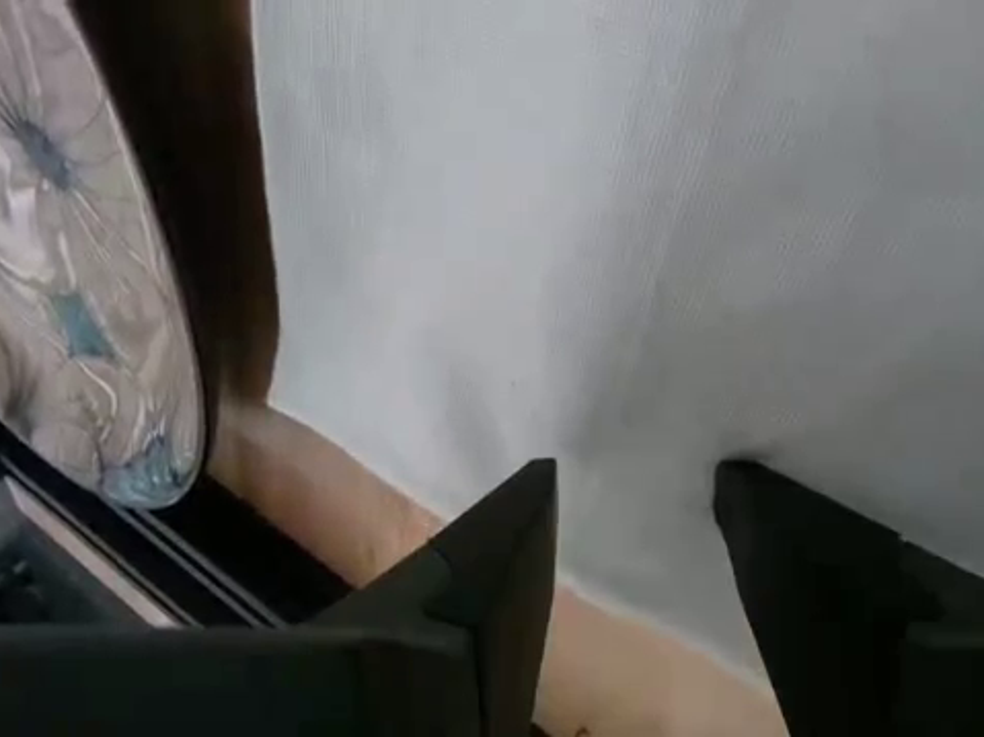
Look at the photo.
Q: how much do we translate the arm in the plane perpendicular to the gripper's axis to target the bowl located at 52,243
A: 6.3 inches to the left, then 1.1 inches up
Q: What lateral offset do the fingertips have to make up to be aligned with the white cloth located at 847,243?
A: 0.8 inches to the right
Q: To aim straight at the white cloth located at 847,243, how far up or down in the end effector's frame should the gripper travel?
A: 1.7 inches up
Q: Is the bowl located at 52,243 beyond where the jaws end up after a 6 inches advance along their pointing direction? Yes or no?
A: No
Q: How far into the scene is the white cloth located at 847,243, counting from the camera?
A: Around 3.1 inches
